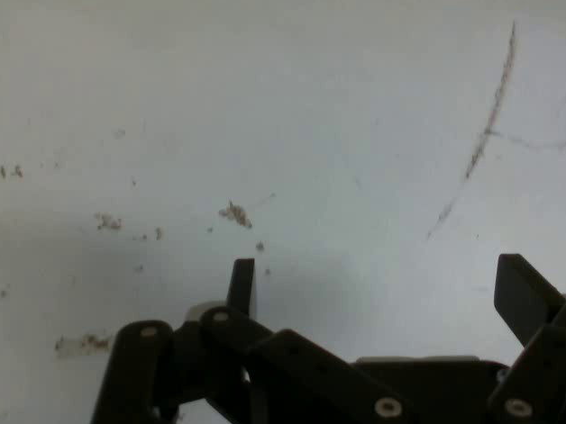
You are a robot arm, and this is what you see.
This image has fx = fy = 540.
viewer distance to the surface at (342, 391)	10.1 centimeters.
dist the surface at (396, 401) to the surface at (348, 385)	1.0 centimeters.
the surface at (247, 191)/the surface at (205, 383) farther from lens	The surface at (247, 191).
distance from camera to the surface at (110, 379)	11.1 centimeters.
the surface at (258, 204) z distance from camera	30.6 centimeters.
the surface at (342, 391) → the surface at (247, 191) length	21.2 centimeters.
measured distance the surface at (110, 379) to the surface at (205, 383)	2.9 centimeters.
